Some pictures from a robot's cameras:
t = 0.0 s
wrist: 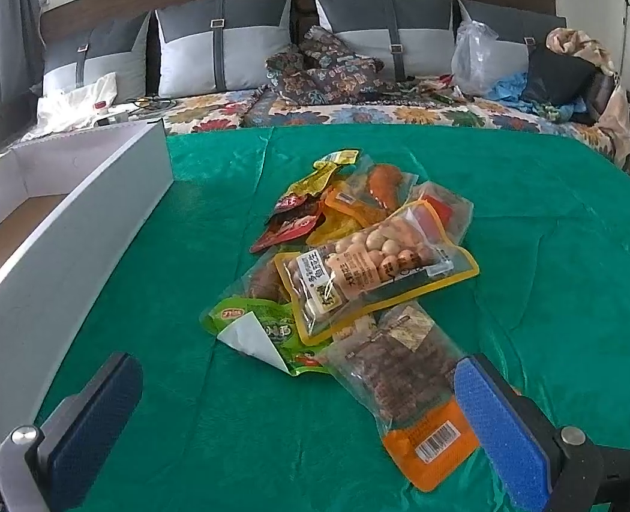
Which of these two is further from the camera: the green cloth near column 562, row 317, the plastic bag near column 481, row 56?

The plastic bag

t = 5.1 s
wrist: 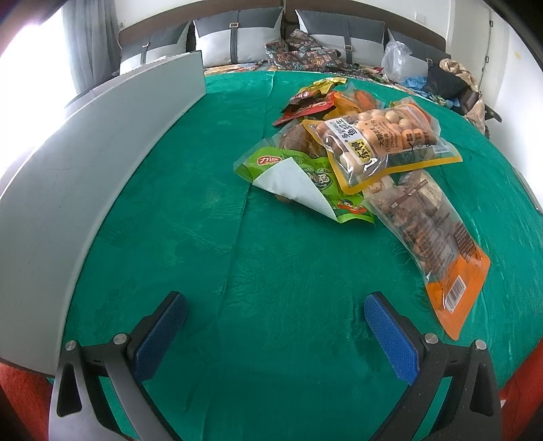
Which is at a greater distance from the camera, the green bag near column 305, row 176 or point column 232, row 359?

The green bag near column 305, row 176

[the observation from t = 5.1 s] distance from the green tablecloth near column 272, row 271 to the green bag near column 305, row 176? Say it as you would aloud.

Seven centimetres

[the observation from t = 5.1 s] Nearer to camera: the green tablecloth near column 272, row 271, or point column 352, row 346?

Point column 352, row 346

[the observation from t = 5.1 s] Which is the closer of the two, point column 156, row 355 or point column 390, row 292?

Point column 156, row 355

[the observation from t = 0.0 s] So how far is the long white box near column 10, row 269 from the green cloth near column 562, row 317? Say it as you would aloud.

Forty-seven centimetres

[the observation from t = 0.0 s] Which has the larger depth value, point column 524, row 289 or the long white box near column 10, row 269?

Point column 524, row 289

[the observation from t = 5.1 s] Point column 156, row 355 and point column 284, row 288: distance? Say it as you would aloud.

Eight centimetres

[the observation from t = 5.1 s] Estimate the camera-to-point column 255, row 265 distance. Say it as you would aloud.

Thirteen centimetres

